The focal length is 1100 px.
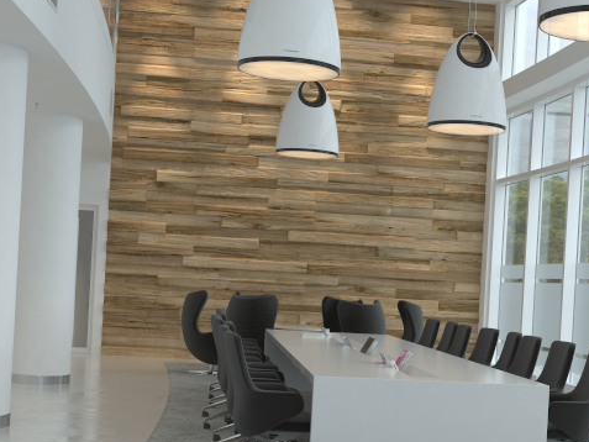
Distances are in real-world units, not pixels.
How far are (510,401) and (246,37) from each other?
3982mm

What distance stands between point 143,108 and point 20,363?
6399mm

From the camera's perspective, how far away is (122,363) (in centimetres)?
1624

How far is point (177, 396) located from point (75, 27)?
4.03 m

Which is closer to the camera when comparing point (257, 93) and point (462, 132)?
point (462, 132)

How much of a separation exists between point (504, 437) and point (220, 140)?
39.0 ft

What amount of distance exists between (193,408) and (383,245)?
7701mm

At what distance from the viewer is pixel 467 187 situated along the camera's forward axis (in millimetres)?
18201

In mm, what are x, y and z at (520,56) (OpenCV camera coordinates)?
(3653, -2661, 17665)

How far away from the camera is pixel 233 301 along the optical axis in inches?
546

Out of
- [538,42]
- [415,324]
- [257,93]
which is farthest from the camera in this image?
[257,93]

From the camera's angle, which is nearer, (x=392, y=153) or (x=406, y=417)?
(x=406, y=417)

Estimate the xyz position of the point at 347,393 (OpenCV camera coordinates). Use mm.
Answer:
(326, 1061, 6690)

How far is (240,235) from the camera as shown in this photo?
59.1ft

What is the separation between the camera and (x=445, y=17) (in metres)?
18.3

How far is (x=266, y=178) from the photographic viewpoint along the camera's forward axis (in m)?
18.1

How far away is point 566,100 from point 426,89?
317 centimetres

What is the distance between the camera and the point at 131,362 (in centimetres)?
1655

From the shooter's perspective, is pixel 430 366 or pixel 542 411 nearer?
pixel 542 411

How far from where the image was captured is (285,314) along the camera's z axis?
59.0 ft

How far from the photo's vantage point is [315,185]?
1811 cm

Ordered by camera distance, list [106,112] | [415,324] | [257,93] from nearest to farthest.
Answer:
1. [106,112]
2. [415,324]
3. [257,93]

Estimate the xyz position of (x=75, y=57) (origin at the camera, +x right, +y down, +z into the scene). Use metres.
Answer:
(-1.97, -1.48, 10.31)
